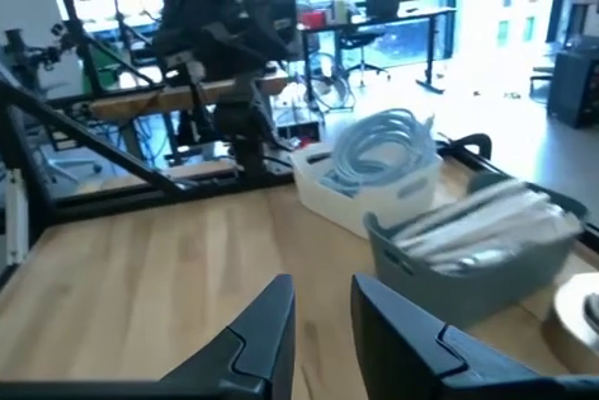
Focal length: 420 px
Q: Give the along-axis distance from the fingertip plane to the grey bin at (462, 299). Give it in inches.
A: 8.7 in
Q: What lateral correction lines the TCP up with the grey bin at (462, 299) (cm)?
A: 13.7 cm to the right
